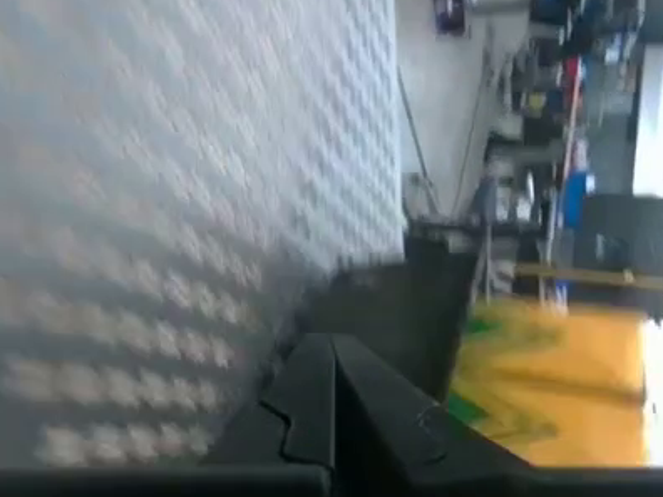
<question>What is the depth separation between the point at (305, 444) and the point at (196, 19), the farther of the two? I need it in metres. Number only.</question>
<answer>0.259</answer>
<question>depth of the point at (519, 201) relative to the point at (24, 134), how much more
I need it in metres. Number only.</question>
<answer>3.616</answer>
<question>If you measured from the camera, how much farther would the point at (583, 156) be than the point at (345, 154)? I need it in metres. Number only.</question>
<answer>3.313</answer>
